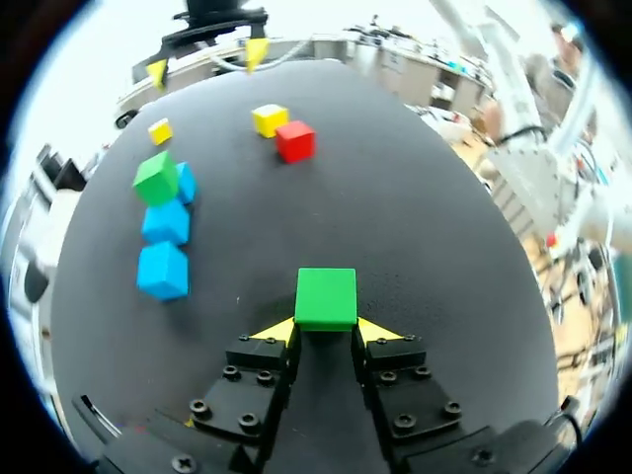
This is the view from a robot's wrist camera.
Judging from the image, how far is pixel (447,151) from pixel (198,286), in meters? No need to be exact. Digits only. 0.33
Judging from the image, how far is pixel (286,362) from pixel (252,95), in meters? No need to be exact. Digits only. 0.42
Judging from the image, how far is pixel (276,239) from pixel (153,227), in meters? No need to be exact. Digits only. 0.10
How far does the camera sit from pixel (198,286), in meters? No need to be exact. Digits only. 0.13
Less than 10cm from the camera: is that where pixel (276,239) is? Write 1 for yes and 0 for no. 0
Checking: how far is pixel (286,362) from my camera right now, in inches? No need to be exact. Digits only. 3
